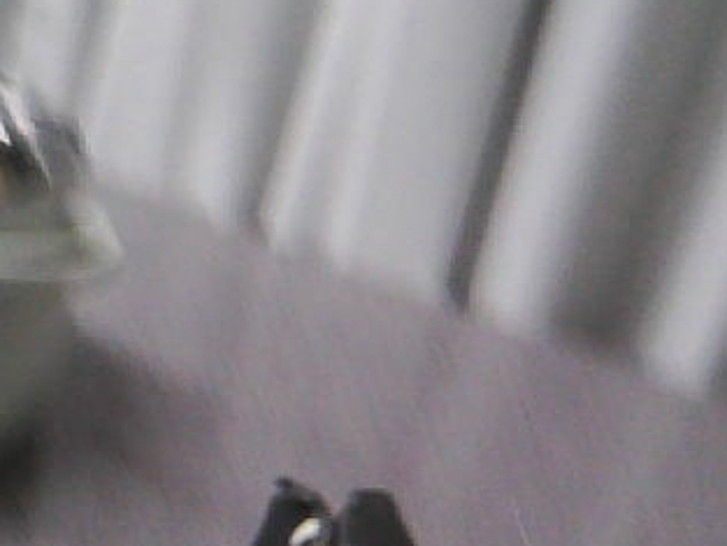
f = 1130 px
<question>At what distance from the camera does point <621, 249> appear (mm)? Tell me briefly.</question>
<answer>The z-distance from the camera to point <621, 249> is 758 mm.</answer>
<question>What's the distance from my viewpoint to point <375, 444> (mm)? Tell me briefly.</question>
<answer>Along the camera's viewing axis, point <375, 444> is 576 mm out.</answer>
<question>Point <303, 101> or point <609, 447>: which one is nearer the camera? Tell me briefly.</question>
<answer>Of point <303, 101> and point <609, 447>, the shallower in depth is point <609, 447>.</answer>
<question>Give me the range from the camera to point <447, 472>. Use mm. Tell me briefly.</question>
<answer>From where the picture was taken, point <447, 472> is about 564 mm away.</answer>
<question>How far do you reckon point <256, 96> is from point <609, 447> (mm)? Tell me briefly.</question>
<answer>The distance separating point <256, 96> and point <609, 447> is roughly 361 mm.</answer>
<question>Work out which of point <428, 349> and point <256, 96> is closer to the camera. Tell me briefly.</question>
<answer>Comparing point <428, 349> with point <256, 96>, the nearer to the camera is point <428, 349>.</answer>
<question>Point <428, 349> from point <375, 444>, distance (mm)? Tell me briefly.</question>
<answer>Straight-line distance, point <428, 349> to point <375, 444>: 133 mm.</answer>
